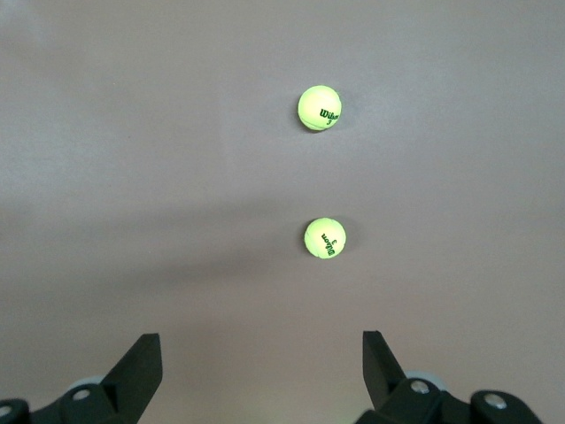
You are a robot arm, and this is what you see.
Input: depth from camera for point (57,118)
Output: 583 mm.
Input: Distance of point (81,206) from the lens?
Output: 607 mm.
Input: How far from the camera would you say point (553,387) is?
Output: 649 mm.
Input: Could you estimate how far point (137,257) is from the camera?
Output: 621 mm.
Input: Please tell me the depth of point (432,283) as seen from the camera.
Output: 620 mm.
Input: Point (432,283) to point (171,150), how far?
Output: 522 mm.
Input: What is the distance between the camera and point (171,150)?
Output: 589 mm.
